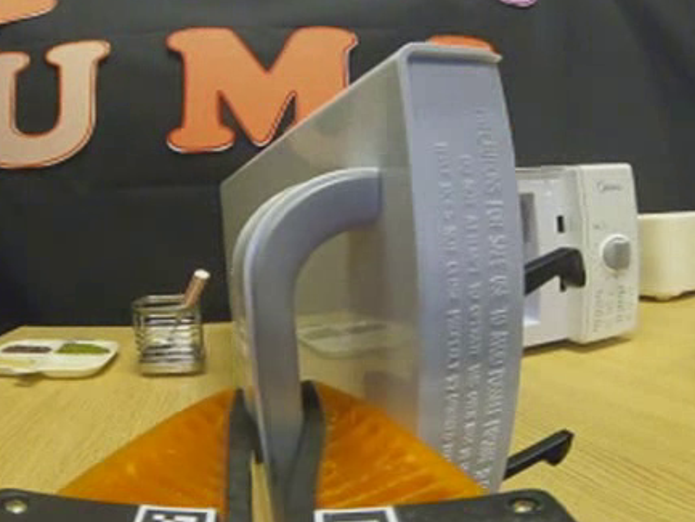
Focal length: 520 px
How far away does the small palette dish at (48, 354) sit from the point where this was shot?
58.2 cm
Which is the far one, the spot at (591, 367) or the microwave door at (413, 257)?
the spot at (591, 367)
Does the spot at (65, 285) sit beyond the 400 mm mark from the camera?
yes
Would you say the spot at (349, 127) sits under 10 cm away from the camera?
no
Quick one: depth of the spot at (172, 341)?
57.0 cm
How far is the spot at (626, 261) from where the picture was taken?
50.2 cm
